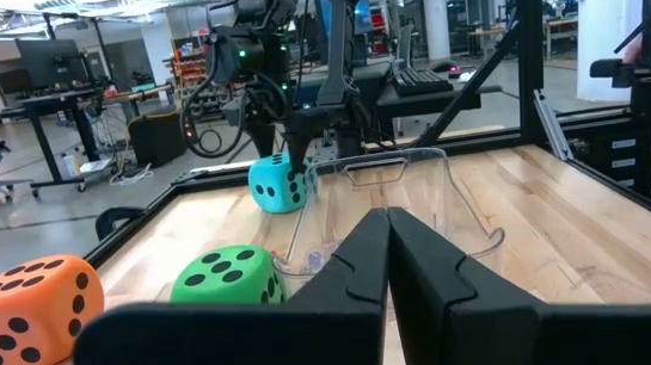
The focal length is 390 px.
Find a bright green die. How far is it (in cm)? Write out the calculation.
Position in the image: (231, 276)
Opposite edges: (180, 274), (275, 274)
Size in pixels = 275 - 180 = 95 px
Real size ~ 8.0 cm
Depth = focal length * real size / size in pixels = 390 * 8.0 / 95 = 32.8 cm
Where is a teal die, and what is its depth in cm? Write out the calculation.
Position in the image: (275, 181)
Opposite edges: (268, 157), (287, 212)
Size in pixels = sqrt((287 - 268)**2 + (212 - 157)**2) = 58 px
Real size ~ 9.2 cm
Depth = focal length * real size / size in pixels = 390 * 9.2 / 58 = 61.9 cm
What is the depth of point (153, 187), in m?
3.78
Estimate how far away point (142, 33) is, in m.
5.13
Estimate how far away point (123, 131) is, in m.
4.81
